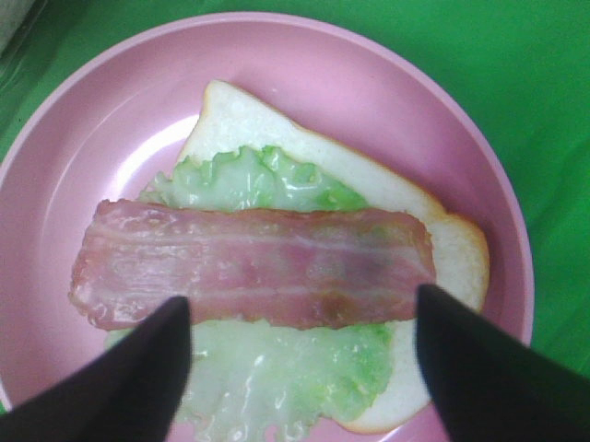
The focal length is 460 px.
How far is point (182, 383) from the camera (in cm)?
10.8
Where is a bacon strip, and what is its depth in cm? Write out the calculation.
Location: (293, 269)
Opposite edges: (75, 264), (432, 264)
Apparent size = 432 − 75 = 357 px
Real size ≈ 12.5 cm
Depth = focal length × real size ÷ apparent size = 460 × 12.5 ÷ 357 = 16.1 cm
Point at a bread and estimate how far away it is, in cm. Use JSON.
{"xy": [234, 120], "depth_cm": 17.7}
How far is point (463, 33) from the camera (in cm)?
20.0
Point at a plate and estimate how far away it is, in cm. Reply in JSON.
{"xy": [113, 126], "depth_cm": 19.2}
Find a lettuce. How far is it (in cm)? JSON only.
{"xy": [261, 377], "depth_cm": 17.9}
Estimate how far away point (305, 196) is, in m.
0.177
